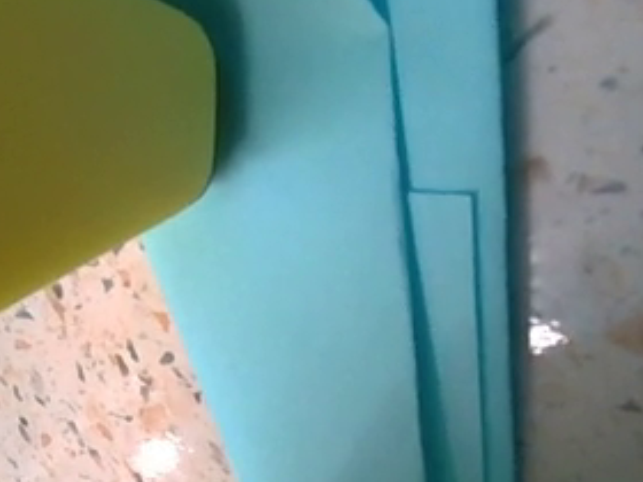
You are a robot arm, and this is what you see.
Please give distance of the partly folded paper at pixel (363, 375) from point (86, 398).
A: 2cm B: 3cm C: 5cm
C
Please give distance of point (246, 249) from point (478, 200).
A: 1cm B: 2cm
B
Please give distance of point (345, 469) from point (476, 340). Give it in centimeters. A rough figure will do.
2cm
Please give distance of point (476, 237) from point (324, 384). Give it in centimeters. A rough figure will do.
2cm
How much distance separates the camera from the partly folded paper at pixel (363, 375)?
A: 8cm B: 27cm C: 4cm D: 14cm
A
